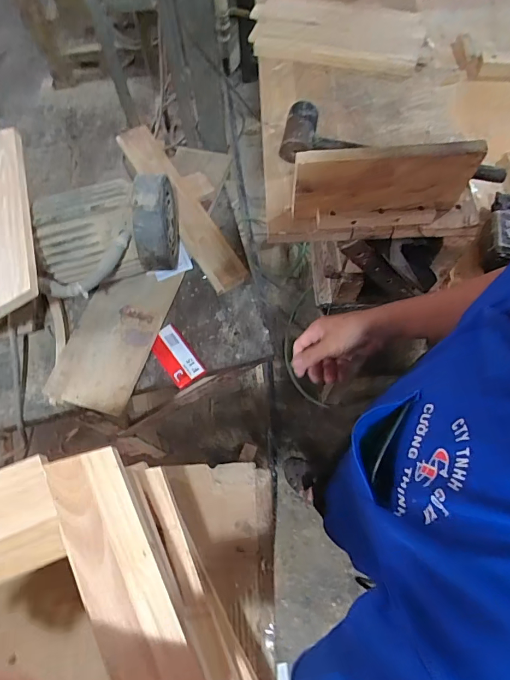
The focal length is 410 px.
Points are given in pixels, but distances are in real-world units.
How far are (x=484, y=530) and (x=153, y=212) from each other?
65.7 centimetres

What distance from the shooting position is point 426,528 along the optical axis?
238 mm

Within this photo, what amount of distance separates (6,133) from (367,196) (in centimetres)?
62.1

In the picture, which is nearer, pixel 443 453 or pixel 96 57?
pixel 443 453

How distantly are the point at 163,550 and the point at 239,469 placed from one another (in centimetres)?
18.9

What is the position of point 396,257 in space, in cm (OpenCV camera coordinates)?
(20.6, -12.0, 60.5)

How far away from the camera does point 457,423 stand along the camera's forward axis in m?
0.252

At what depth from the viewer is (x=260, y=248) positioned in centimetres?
173.2

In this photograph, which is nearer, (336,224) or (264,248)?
(336,224)

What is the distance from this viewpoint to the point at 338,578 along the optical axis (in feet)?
4.360

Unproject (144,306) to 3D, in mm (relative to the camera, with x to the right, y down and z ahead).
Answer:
(-227, -69, 854)

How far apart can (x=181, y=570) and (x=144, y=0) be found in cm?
129.2

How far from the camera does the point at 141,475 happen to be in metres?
0.545

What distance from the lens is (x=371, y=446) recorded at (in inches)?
14.08

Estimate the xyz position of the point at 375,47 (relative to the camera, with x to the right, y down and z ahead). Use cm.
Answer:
(21.2, -51.4, 72.6)

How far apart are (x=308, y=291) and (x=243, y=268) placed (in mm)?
709

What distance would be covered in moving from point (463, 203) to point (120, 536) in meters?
0.625

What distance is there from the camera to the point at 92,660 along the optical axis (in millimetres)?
570

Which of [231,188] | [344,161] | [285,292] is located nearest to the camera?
[344,161]

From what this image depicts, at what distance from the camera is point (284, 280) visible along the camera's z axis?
1711mm

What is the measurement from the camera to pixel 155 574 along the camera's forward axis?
0.425 meters

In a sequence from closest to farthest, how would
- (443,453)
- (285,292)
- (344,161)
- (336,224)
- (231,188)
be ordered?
(443,453), (344,161), (336,224), (285,292), (231,188)
